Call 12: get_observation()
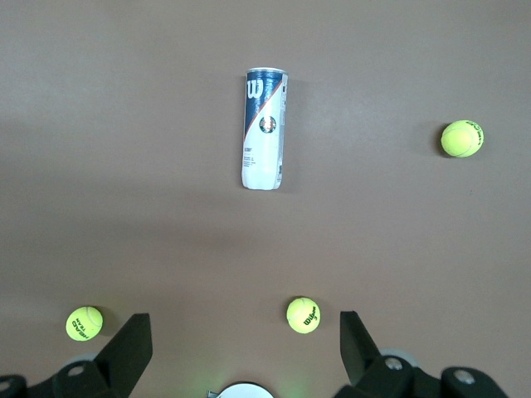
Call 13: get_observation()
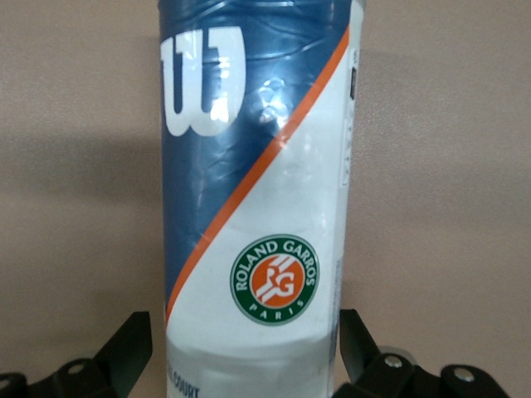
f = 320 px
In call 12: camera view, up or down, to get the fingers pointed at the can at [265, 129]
Up.
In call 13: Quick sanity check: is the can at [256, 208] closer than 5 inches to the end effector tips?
Yes.
